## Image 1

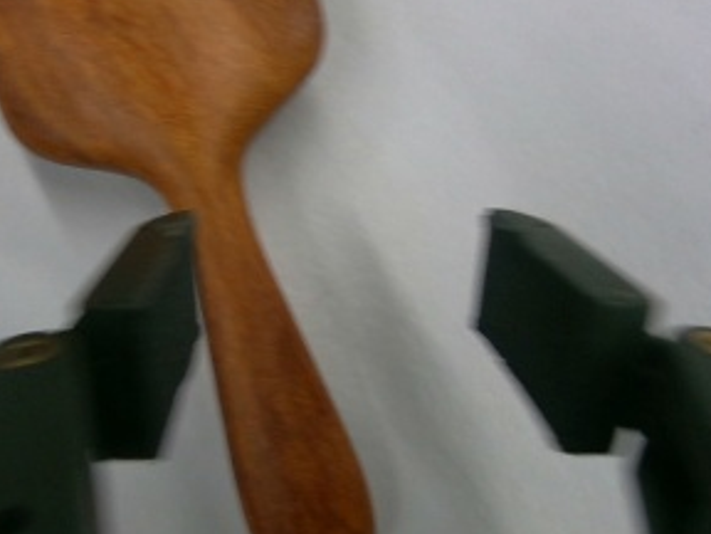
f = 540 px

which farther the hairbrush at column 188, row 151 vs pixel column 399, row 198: pixel column 399, row 198
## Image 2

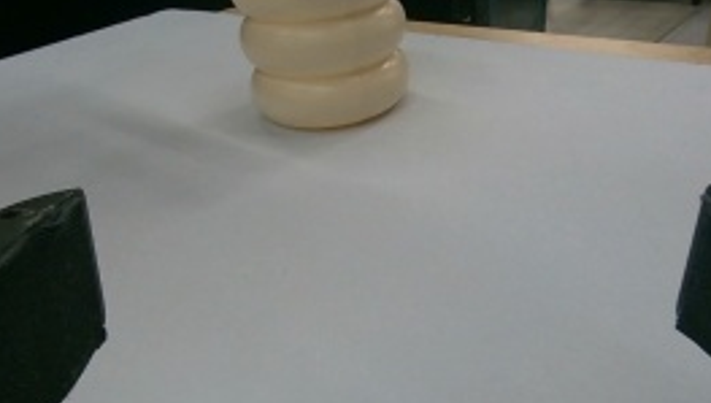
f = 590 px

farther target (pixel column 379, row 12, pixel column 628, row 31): pixel column 628, row 31
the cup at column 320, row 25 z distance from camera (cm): 33
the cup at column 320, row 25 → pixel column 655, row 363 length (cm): 24
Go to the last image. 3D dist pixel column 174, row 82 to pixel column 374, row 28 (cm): 22
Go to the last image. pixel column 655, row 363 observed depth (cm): 18
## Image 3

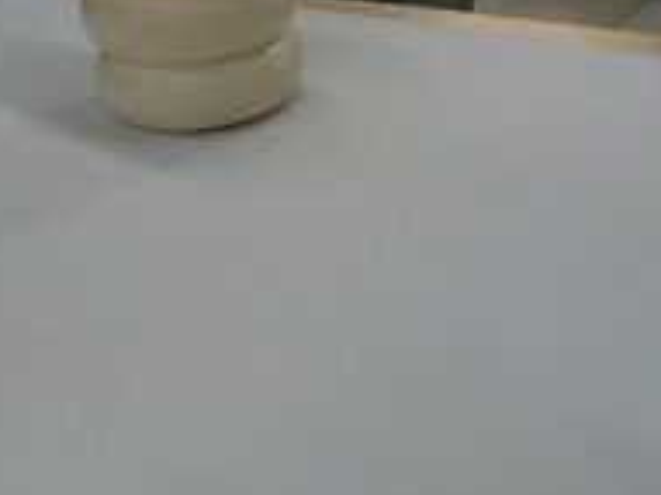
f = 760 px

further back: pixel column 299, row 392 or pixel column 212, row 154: pixel column 212, row 154
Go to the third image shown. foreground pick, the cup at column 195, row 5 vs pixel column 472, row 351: pixel column 472, row 351
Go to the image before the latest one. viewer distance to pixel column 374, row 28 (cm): 34
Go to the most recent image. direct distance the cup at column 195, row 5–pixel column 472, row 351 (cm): 19
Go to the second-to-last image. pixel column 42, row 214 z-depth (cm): 8
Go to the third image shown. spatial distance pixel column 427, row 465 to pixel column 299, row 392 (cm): 4
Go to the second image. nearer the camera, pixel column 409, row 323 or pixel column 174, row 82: pixel column 409, row 323
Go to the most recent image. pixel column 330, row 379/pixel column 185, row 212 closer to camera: pixel column 330, row 379
